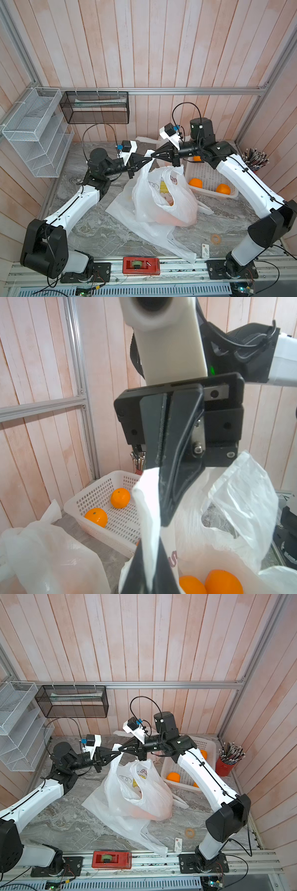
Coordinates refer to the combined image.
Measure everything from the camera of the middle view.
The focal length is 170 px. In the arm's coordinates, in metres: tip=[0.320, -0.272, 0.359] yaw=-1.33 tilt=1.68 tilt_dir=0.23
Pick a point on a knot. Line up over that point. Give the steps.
Knot: at (4, 559)
Going straight down, the gripper lands at: (151, 543)
Error right in the picture ≈ -0.257 m
Error up in the picture ≈ 0.126 m (measured parallel to the ground, though from here the point appears below the landing spot)
Picture right, in the arm's axes = (cos(yaw), sin(yaw)) = (cos(-1.33), sin(-1.33)) = (0.238, -0.971)
Picture up, in the arm's axes = (-sin(yaw), cos(yaw)) = (0.971, 0.238)
Move = error right × picture right + error up × picture up = -0.257 × (0.238, -0.971) + 0.126 × (0.971, 0.238) = (0.061, 0.280) m
New position = tip + move = (0.320, -0.272) + (0.061, 0.280) = (0.381, 0.008) m
Length of the move = √(0.061² + 0.280²) = 0.287 m
Already lined up (within 0.02 m)? 0.287 ≥ 0.02, so no
